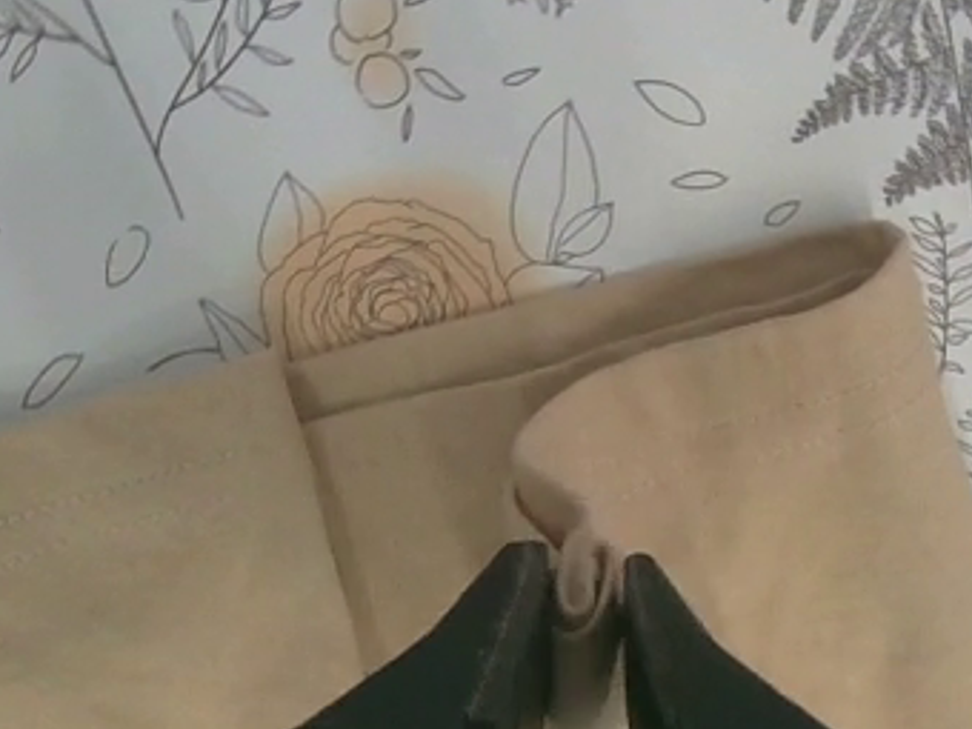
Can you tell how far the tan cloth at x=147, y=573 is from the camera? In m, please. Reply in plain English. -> The tan cloth at x=147, y=573 appears at a camera distance of 0.188 m.
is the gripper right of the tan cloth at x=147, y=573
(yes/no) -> Yes
